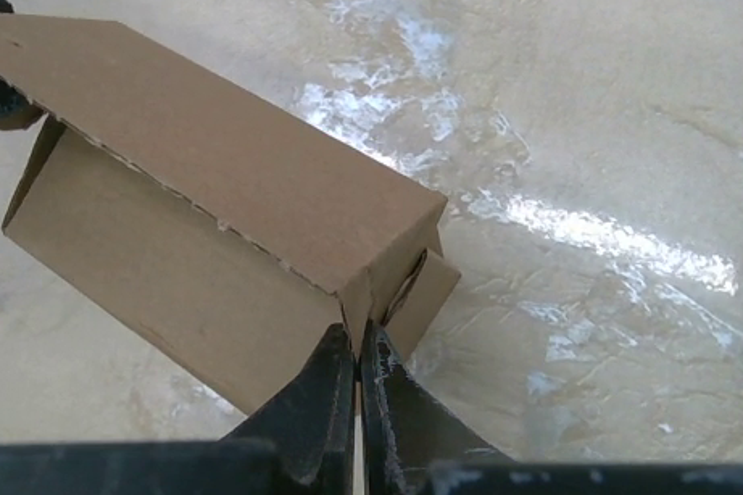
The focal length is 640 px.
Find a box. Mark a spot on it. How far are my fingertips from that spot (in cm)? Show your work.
Where the fingertips would meet: pixel (358, 339), depth: about 14.9 cm
Box: pixel (234, 265), depth: about 16.4 cm
Ahead = object depth - fingertip depth = 16.4 - 14.9 = 1.5 cm
Right of the fingertips: about -3.2 cm
Down from the fingertips: about -1.7 cm
Distance = sqrt(ahead^2 + right^2 + down^2) = sqrt(1.5^2 + (-3.2)^2 + (-1.7)^2) = 3.9 cm
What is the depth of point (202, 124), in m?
0.143
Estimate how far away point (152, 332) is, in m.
0.168
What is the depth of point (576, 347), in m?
0.236
